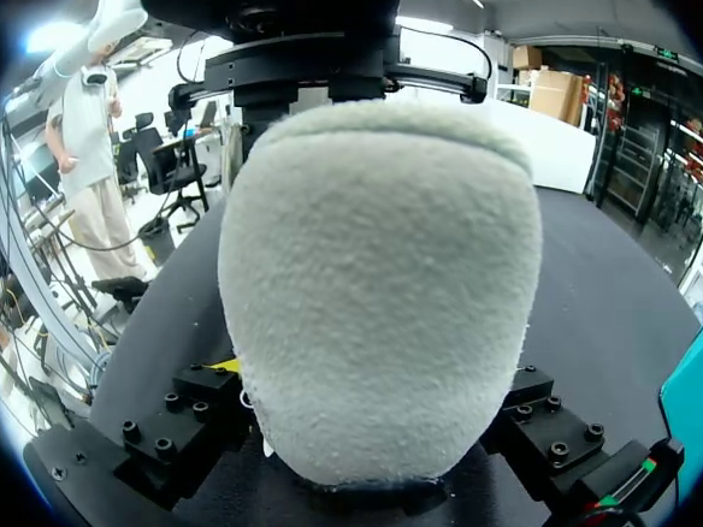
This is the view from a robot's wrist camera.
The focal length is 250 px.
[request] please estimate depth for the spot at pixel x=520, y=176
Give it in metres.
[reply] 0.037
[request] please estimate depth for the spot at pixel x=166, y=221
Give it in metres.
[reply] 1.415
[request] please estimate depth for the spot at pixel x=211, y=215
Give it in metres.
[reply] 0.278
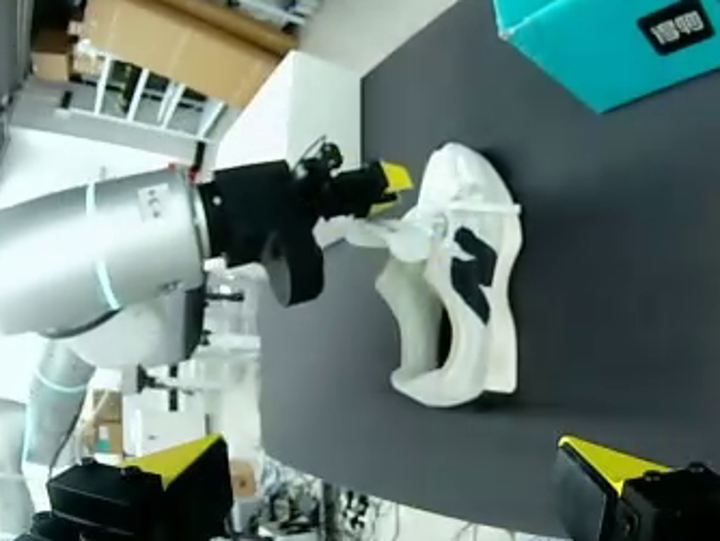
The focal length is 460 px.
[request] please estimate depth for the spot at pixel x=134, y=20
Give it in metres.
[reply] 2.821
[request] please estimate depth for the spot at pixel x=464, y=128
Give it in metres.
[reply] 0.552
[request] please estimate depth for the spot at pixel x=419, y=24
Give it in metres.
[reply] 2.034
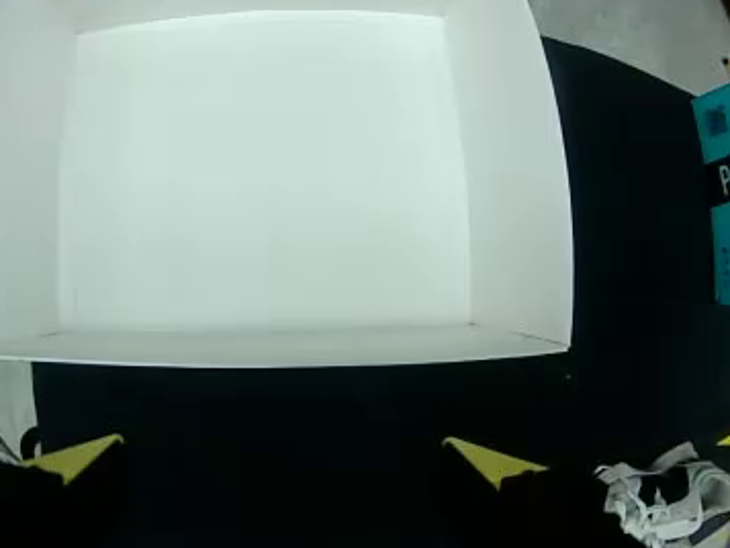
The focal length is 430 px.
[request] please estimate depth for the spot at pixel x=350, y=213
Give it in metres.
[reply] 0.355
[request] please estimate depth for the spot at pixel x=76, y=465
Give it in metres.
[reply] 0.067
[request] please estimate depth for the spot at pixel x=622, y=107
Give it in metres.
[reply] 0.427
